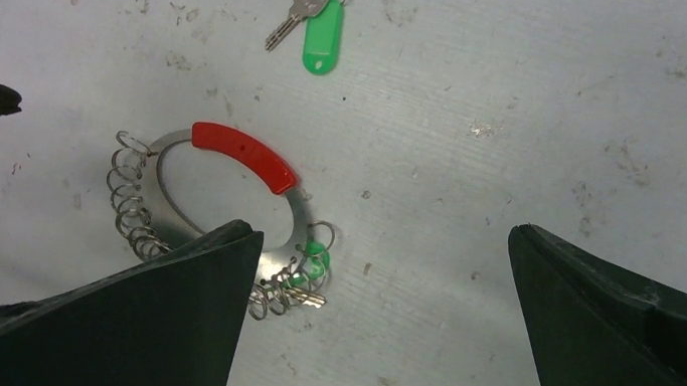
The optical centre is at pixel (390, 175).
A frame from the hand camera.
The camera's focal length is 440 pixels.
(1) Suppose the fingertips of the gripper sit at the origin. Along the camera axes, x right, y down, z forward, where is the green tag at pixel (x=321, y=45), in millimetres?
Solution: (-39, -97, 115)
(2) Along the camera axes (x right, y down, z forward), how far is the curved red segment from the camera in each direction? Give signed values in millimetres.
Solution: (-110, -23, 276)
